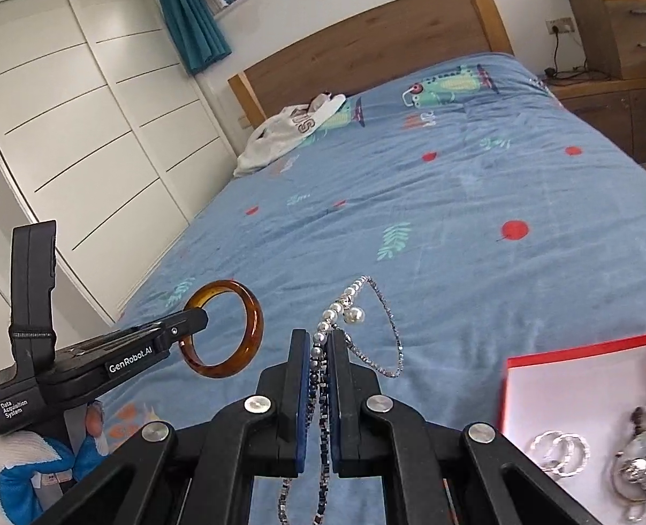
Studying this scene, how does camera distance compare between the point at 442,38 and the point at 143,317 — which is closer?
the point at 143,317

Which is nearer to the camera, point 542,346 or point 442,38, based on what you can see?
point 542,346

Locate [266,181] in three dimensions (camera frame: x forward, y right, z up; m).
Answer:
(1.190, -0.208, 0.300)

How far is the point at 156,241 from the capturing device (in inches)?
57.41

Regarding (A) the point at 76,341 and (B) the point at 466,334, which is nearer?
(B) the point at 466,334

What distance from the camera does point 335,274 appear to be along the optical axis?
53.2cm

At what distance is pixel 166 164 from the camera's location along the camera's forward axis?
1579 mm

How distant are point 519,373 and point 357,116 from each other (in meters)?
1.257

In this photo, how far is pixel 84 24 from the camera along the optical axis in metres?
1.042

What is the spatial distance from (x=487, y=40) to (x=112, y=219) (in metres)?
1.977

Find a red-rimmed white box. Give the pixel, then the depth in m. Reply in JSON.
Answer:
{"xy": [578, 371], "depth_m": 0.224}

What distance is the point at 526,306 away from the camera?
0.319m

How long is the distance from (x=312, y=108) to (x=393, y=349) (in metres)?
1.350

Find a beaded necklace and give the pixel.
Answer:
(388,318)

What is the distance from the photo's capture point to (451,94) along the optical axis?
1.066 metres

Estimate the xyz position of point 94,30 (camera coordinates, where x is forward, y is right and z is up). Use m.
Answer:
(1.106, -1.221, 1.235)

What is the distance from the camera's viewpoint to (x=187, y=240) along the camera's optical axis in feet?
3.615

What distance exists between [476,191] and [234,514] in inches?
24.19

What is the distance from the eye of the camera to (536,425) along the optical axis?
21.9 centimetres
